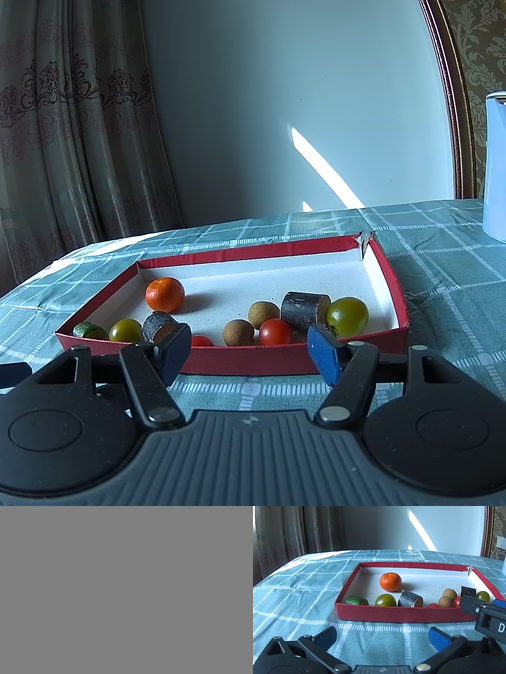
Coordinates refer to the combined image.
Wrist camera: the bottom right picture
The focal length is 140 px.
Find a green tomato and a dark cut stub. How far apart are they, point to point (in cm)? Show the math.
Green tomato: at (385, 600), depth ≈ 21.6 cm
Dark cut stub: at (410, 599), depth ≈ 21.1 cm
Offset in the image plane ≈ 3.8 cm
Depth offset = 21.6 - 21.1 = 0.5 cm
Straight-line distance = √(offset in the image plane² + depth offset²) = √(3.8² + 0.5²) = 3.8 cm
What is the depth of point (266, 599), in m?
0.270
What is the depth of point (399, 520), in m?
1.022
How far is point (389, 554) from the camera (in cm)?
54.0
